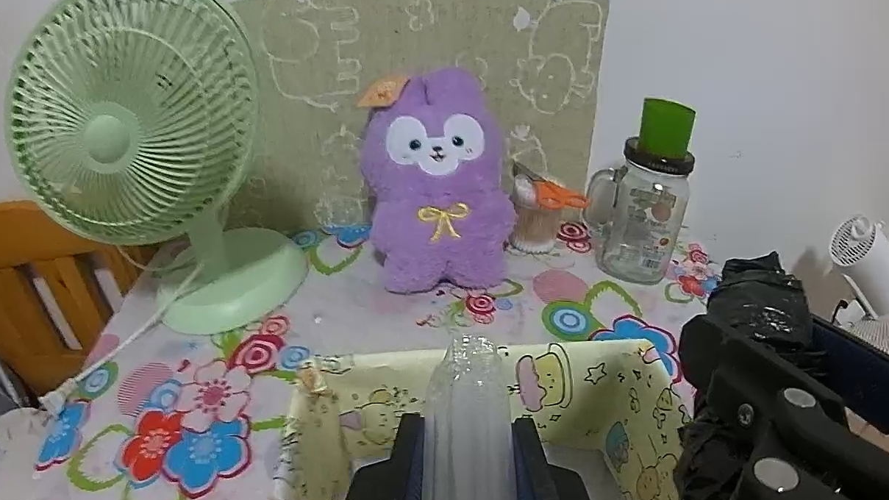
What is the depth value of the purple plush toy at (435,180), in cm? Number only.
39.4
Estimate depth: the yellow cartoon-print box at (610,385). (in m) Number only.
0.257
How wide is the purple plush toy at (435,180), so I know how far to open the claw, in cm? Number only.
13.0
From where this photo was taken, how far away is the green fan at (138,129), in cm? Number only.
22.2
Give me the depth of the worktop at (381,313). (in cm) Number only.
41.3
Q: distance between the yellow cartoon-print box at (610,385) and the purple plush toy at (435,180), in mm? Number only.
239
